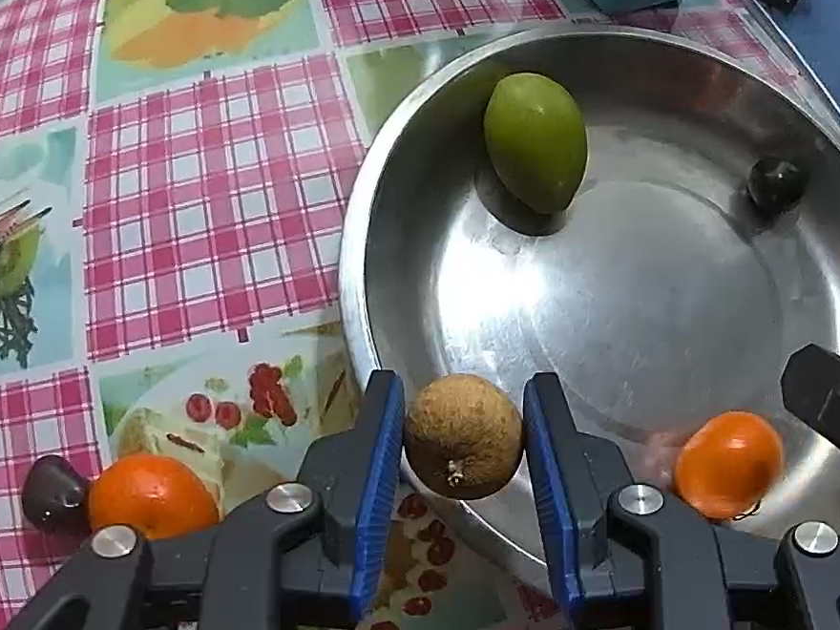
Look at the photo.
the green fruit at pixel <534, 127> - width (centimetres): 3.7
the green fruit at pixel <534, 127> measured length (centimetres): 5.4
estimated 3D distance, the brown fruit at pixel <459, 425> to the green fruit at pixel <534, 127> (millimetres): 126
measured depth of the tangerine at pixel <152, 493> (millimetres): 134
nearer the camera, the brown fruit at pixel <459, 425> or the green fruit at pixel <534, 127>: brown fruit
